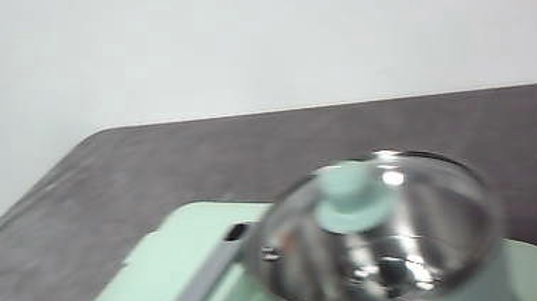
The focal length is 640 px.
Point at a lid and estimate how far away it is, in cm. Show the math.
Pixel: (384, 230)
Edge pixels: (249, 271), (497, 202)
Apparent size = √((497 - 249)² + (271 - 202)²) = 257 px
Physical size ≈ 15.1 cm
Depth = focal length · physical size / apparent size = 640 · 15.1 / 257 = 37.6 cm
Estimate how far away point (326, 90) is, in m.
0.849
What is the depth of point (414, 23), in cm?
73.0
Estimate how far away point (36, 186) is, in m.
1.062
